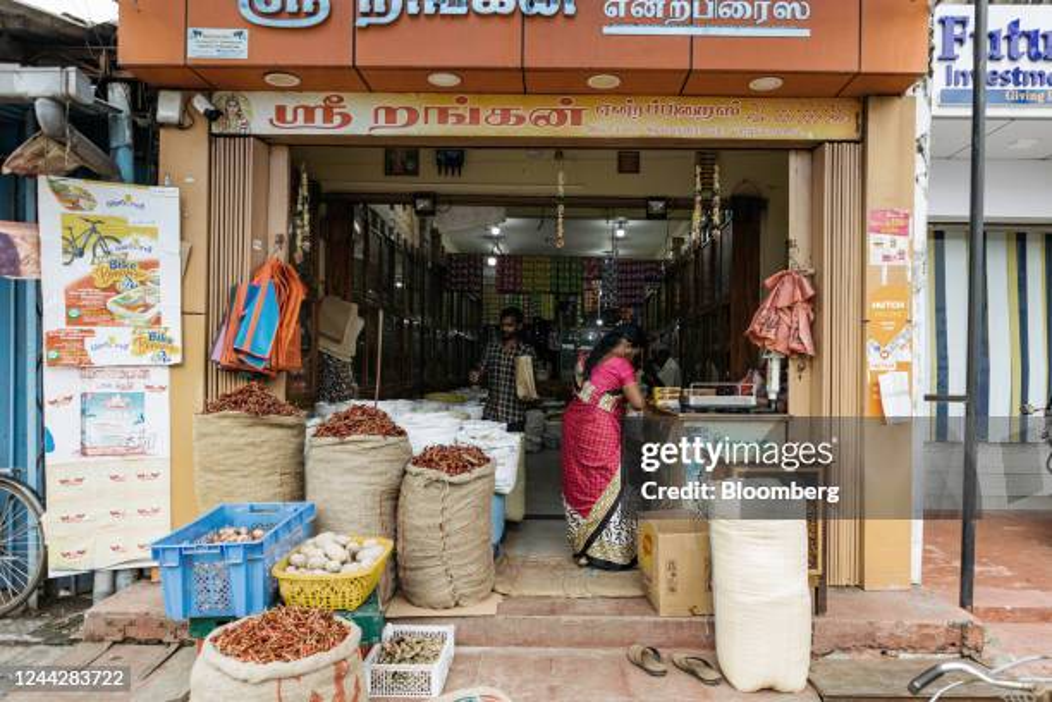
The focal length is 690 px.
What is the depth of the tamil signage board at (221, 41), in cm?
431.2
